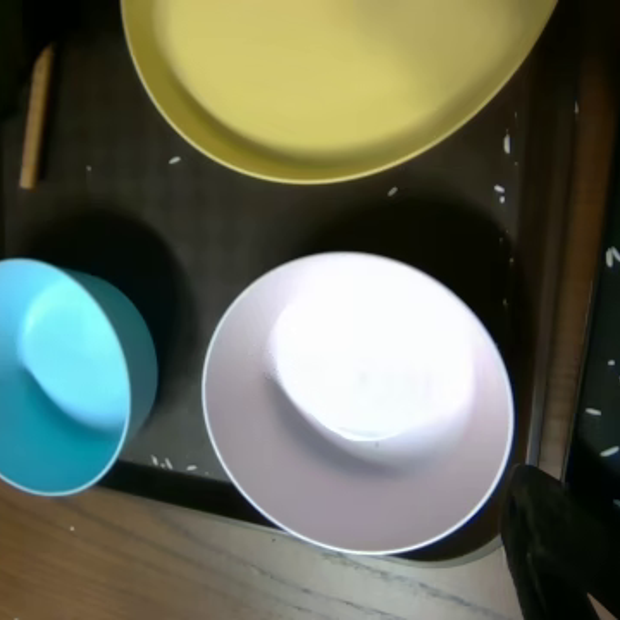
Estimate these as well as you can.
(1) Is my hand nearer to the white bowl at pixel (359, 407) or to the light blue bowl at pixel (49, 367)? Tell me briefly.
Solution: The white bowl.
(2) How distant is the yellow plate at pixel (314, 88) from the gripper fingertips in centimetres? Tell me briefly.
Solution: approx 20.4cm
